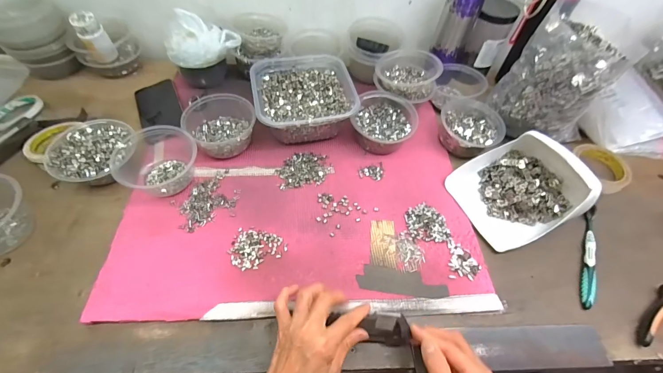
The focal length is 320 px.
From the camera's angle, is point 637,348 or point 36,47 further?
point 36,47

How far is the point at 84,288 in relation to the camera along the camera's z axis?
0.417 m

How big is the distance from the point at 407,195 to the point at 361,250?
0.414 ft

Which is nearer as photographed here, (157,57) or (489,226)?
(489,226)

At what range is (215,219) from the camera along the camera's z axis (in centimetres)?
46.8

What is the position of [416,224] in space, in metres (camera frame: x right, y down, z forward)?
(0.129, 0.057, 0.482)

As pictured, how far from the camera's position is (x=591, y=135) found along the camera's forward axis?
60.1 centimetres

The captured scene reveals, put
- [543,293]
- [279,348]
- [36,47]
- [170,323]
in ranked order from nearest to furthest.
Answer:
1. [279,348]
2. [170,323]
3. [543,293]
4. [36,47]

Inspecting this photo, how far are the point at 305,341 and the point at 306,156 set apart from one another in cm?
30.3

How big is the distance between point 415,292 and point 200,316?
0.915ft

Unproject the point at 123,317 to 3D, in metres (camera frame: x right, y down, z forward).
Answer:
(-0.252, 0.159, 0.385)

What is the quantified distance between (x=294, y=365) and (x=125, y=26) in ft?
2.310

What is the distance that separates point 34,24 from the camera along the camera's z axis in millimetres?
575

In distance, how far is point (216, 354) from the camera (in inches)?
14.86

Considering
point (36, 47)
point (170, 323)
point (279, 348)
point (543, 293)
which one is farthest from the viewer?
point (36, 47)

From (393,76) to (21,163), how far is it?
2.079ft

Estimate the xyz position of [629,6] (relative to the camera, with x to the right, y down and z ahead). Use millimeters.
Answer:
(615, -372, 656)

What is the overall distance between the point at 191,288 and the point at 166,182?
0.173 metres

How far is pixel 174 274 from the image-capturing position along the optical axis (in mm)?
420

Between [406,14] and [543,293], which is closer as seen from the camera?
[543,293]

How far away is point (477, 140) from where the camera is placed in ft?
1.788

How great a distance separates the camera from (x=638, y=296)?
17.83 inches

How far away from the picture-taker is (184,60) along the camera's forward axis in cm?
55.3
